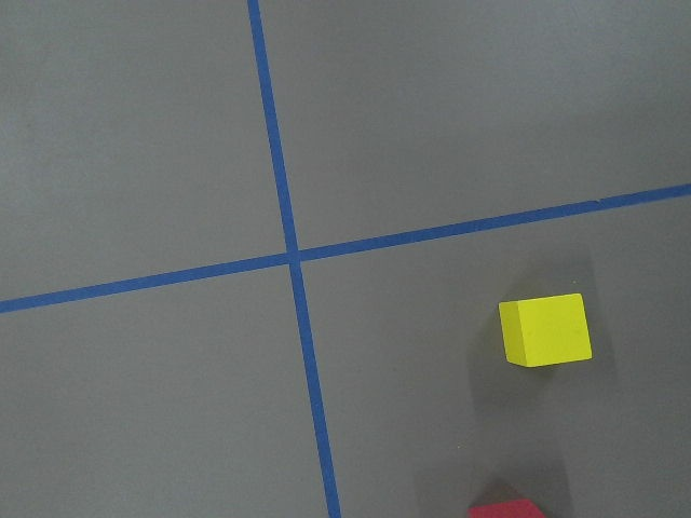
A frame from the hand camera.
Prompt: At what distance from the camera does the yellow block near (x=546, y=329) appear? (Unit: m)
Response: 0.372 m

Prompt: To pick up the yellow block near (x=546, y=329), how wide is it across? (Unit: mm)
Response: 65 mm

